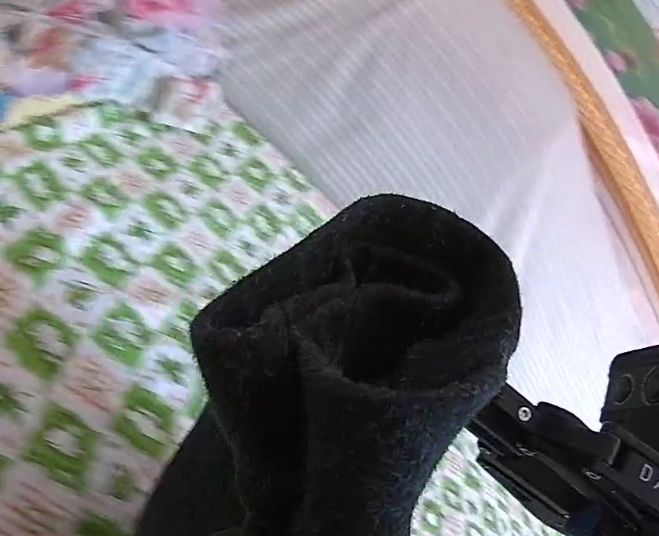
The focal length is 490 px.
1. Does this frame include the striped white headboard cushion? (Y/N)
Y
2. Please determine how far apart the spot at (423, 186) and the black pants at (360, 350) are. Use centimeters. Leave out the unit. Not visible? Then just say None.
55.2
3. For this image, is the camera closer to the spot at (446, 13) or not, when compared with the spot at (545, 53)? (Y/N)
Y
